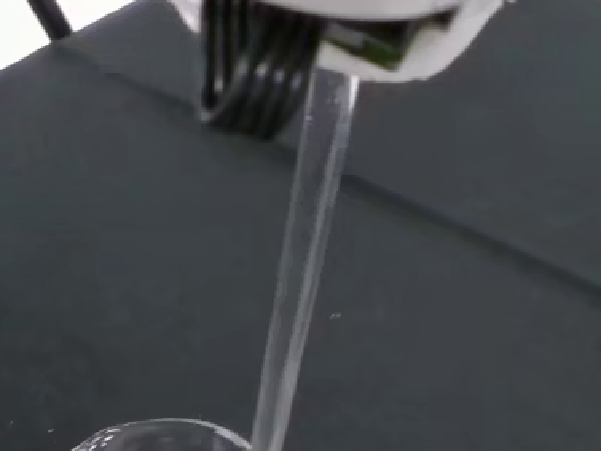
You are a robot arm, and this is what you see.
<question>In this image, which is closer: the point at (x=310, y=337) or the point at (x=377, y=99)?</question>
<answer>the point at (x=310, y=337)</answer>
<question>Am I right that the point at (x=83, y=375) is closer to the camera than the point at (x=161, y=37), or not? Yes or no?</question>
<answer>yes</answer>
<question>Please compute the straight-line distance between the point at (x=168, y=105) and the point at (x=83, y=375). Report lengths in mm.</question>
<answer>227 mm</answer>
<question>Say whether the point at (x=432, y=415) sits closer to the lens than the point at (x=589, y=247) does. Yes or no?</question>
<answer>yes</answer>
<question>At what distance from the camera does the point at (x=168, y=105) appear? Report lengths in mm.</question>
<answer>629 mm</answer>
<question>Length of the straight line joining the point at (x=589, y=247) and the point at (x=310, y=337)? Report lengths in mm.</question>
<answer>174 mm</answer>
